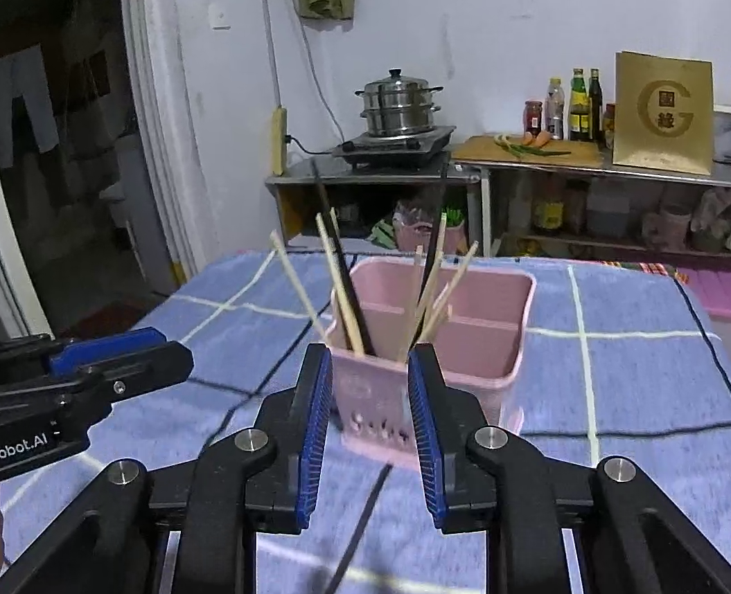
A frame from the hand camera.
(1) how far away is the spot at x=531, y=107 from the spot at x=161, y=147
Use metres. Roughly is fine.
Solution: It's about 1.3 m.
(2) How much farther away does the spot at x=81, y=258 sit than the spot at x=161, y=147 in metres? Roughly is fine.
Solution: Something like 1.8 m.
(3) Please verify whether the lens is less than 3 m from the spot at x=364, y=232. (Y/N)
Solution: Y
(4) Compute the depth of the spot at x=531, y=107 in camera coordinates. Use metres. Roughly is fine.
Solution: It's about 1.4 m away.
